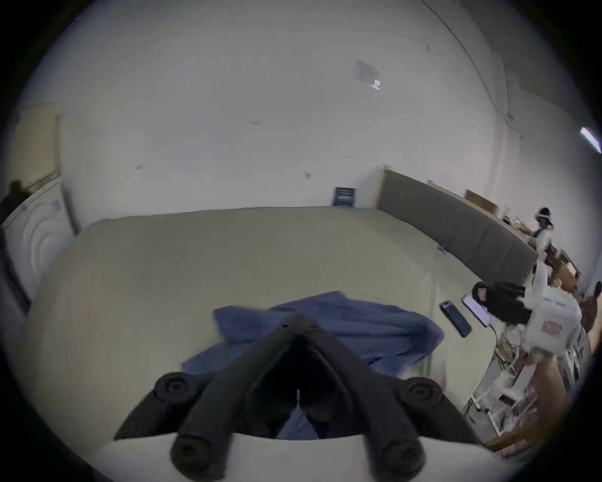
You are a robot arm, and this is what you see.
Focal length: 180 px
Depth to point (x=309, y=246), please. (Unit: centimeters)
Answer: 66.7 centimeters
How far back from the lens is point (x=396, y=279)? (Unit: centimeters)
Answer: 55.8 centimeters
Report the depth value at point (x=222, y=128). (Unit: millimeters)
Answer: 717 millimeters
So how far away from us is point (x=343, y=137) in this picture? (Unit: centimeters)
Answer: 98.8 centimeters
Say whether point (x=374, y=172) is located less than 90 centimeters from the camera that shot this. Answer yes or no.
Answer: no
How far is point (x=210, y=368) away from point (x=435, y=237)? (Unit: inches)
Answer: 44.0 inches
